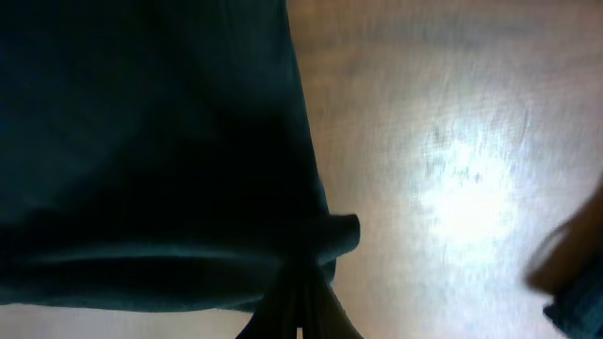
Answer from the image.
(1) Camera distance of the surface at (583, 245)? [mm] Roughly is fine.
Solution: ~156 millimeters
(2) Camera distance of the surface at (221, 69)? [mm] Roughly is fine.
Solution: ~119 millimeters
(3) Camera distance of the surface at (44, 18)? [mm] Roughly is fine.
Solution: ~111 millimeters
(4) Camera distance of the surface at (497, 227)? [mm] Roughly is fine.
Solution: ~153 millimeters
